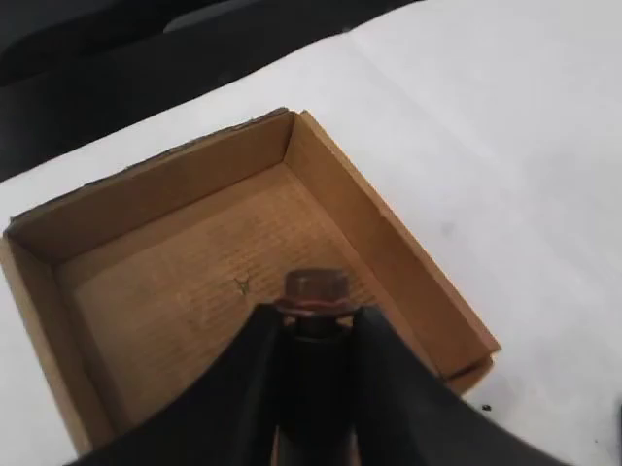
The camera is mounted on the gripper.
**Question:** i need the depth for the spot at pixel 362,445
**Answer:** I'd estimate 10.0 centimeters.

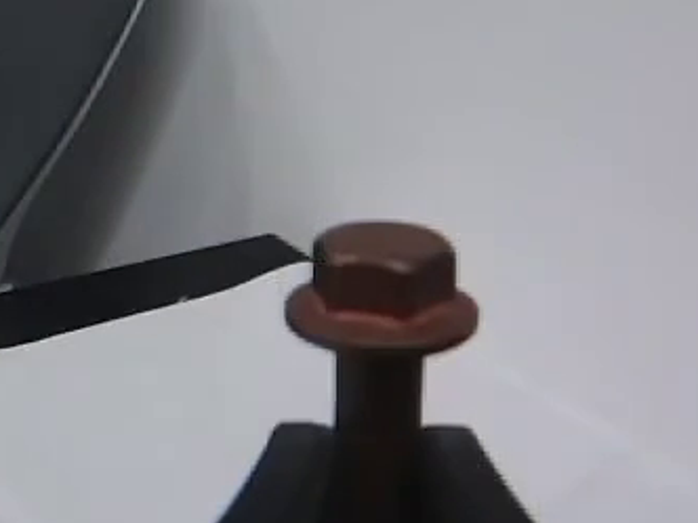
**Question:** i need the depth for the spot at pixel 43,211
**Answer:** I'd estimate 107.7 centimeters.

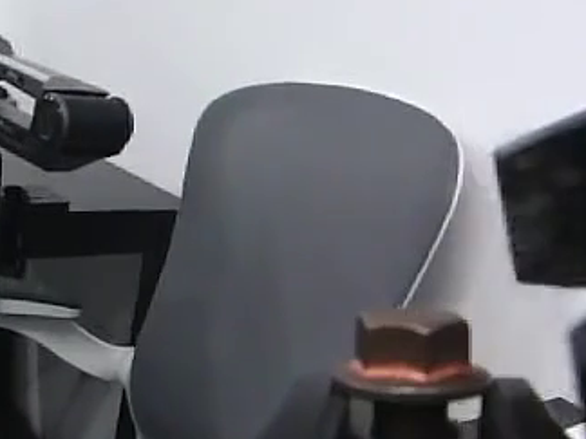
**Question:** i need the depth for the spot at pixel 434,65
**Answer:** I'd estimate 101.4 centimeters.

